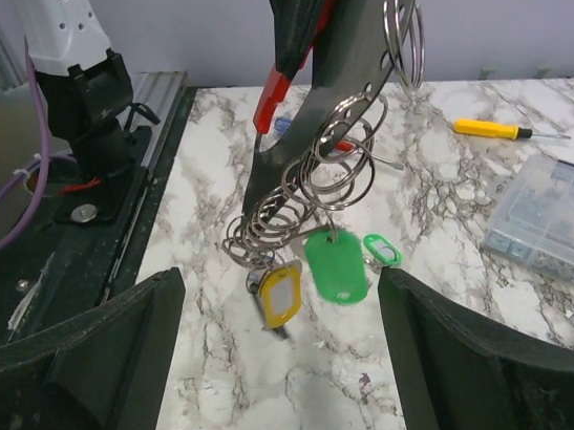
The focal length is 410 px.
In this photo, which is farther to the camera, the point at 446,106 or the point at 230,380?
the point at 446,106

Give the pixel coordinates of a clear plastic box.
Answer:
[565,222]

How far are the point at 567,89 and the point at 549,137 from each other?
173mm

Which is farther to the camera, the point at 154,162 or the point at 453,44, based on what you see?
the point at 453,44

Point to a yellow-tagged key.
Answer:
[280, 293]

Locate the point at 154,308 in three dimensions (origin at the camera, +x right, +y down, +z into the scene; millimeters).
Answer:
(-38, 27, 120)

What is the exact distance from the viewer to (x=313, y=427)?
0.970 ft

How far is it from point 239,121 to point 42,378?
579 mm

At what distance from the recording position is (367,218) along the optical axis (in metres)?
0.455

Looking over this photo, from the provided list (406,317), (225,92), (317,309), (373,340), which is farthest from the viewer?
(225,92)

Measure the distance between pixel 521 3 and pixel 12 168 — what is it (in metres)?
0.811

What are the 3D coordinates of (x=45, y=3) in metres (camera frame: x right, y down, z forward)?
(-0.213, -0.187, 0.369)

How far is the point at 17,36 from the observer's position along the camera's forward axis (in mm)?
692

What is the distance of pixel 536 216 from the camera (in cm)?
38.7

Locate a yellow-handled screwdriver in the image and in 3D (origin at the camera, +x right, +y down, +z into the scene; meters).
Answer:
(491, 130), at (0.280, -0.115, 0.556)

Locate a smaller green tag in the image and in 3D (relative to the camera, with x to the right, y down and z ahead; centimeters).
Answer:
[381,250], at (9.7, 3.6, 41.8)

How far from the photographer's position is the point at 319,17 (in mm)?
141

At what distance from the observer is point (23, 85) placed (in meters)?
0.727

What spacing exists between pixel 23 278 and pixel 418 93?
0.597 m

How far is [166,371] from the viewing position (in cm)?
12.9

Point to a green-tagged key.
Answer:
(335, 265)

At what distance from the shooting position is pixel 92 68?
421 mm
